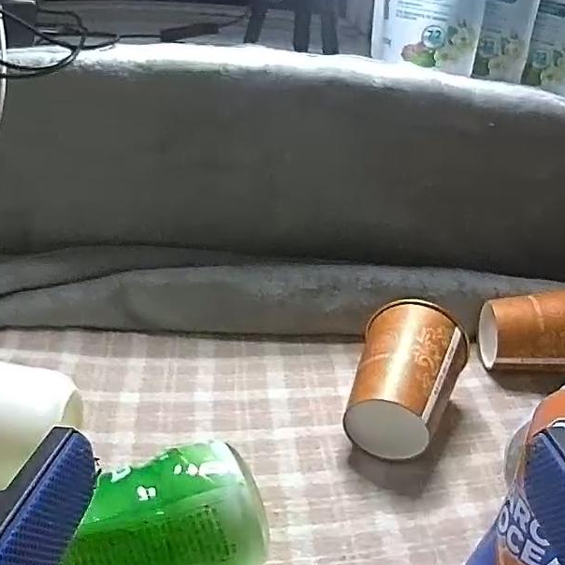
How wide must the gripper open to fit around the cup at (415, 350)? Answer: 0.058 meters
At what distance from the camera does the cup at (415, 350) appear? Answer: 0.336 meters
Guess how far the grey padded backrest at (254, 151) is from the lens. Answer: 0.414 meters
What's the real length of the cup at (415, 350), longest dimension? Answer: 0.101 meters
